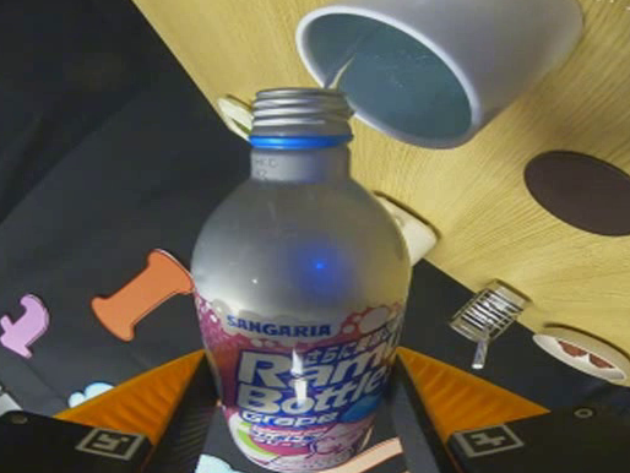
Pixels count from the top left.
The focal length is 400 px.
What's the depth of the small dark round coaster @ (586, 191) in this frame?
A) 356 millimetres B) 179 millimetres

B

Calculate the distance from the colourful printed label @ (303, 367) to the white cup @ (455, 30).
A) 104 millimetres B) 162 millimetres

A

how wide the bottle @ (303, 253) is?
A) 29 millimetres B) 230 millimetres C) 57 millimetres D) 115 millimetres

C

